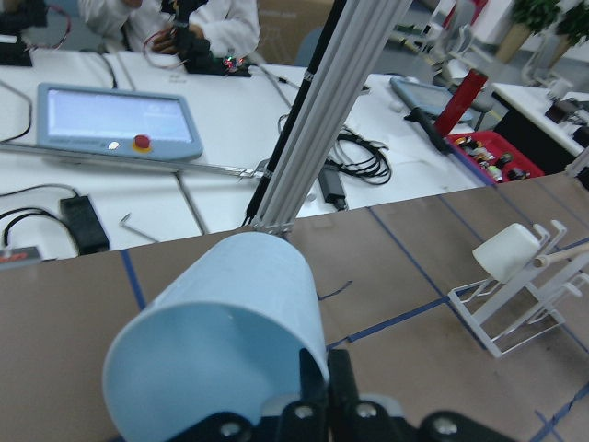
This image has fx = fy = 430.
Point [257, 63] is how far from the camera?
1.32 m

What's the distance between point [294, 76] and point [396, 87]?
0.42 m

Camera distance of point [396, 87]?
1.56 m

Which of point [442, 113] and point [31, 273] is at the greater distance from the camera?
point [442, 113]

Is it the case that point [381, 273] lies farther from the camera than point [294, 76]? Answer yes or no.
no

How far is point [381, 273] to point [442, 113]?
0.87 m

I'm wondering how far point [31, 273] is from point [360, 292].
0.46 m

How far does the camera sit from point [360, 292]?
0.69 m

